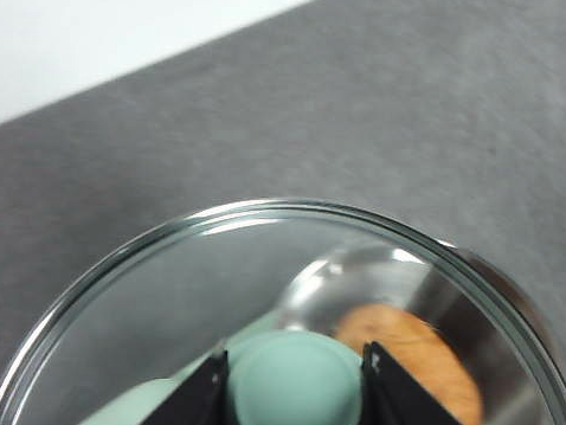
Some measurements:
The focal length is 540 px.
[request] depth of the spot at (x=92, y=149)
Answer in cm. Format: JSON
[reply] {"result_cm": 50}
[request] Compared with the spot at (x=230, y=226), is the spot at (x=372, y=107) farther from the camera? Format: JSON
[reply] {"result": true}
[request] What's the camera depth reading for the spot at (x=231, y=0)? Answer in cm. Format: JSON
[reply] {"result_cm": 58}
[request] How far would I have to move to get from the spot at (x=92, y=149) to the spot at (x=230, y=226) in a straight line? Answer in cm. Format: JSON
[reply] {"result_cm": 37}
